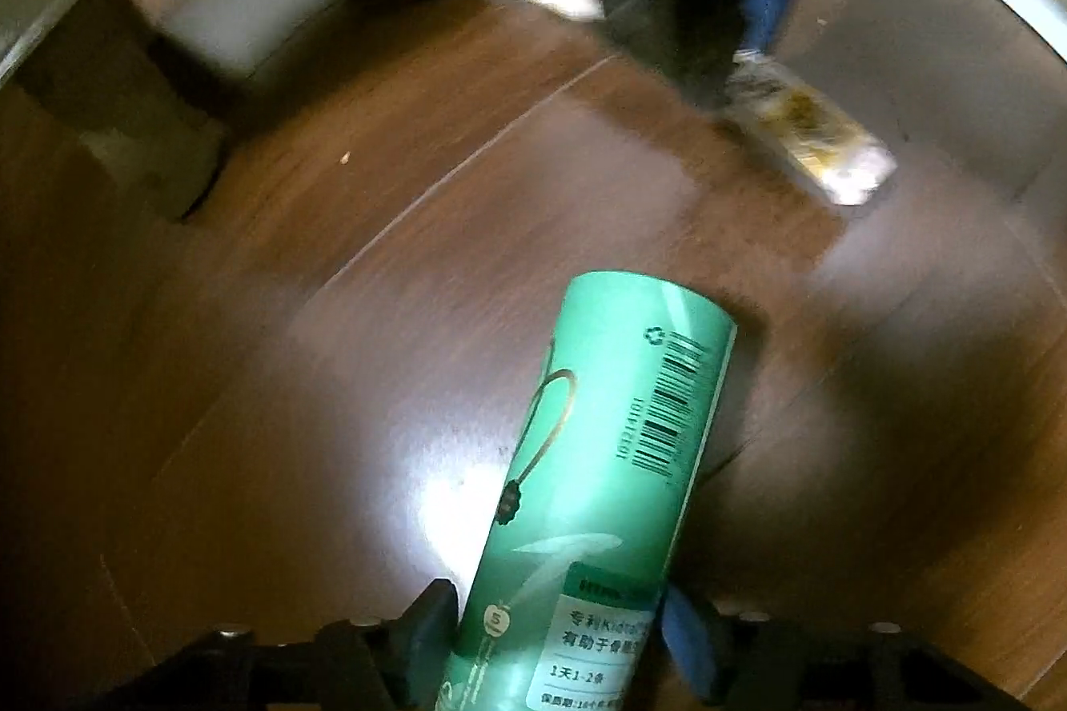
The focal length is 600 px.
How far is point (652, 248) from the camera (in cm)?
17.1
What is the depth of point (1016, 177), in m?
0.148
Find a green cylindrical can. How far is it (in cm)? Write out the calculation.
Pixel: (598, 506)
Endpoints: (497, 506), (670, 562)
Span in pixels = sqrt((670 - 497)^2 + (562 - 506)^2) = 182 px
Real span: about 4.0 cm
Depth = focal length * real span / span in pixels = 600 * 4.0 / 182 = 13.2 cm
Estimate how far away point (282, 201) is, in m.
0.197
